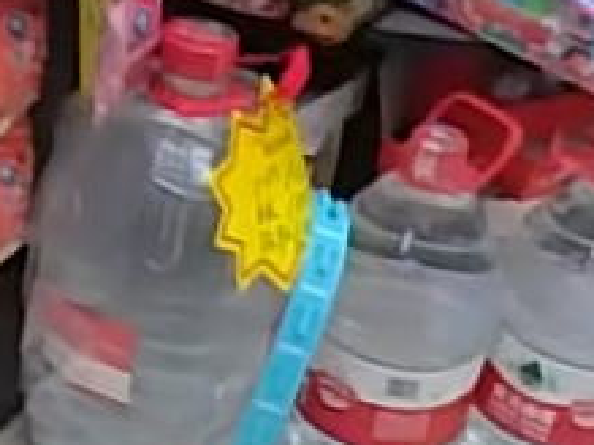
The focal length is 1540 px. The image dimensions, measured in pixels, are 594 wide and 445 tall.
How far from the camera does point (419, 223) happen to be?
1.329 metres

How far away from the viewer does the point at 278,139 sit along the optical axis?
4.180 feet

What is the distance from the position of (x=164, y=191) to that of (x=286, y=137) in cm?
11.3

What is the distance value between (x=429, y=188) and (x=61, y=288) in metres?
0.324

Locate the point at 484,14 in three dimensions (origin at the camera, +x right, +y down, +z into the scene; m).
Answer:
(0.163, -0.181, 1.362)

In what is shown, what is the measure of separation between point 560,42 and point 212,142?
315 mm

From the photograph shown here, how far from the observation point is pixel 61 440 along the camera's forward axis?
4.537ft

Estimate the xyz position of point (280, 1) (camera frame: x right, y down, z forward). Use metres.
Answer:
(-0.014, -0.184, 1.292)

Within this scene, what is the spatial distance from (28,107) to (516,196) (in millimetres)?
512

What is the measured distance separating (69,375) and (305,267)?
0.228 metres

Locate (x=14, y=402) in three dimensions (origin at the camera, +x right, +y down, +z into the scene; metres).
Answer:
(-0.267, 0.171, 1.444)

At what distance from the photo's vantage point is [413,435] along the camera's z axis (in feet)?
4.594

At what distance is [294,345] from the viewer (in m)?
1.303

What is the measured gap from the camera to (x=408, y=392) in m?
1.378

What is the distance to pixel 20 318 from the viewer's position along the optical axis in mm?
1364

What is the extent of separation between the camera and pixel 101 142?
124.3 centimetres

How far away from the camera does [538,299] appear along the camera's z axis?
1424mm
